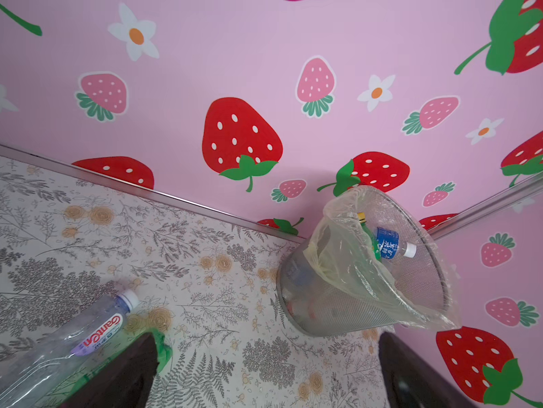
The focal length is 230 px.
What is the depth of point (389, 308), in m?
0.363
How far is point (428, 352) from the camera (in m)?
0.715
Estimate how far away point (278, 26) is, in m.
0.327
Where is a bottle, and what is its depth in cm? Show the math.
Position in the image: (56, 357)
Edges: (42, 340), (70, 374)
Apparent size = √((70 - 42)² + (374 - 340)²) = 44 px
Physical size ≈ 5.8 cm
Distance = focal length · physical size / apparent size = 230 · 5.8 / 44 = 30.3 cm
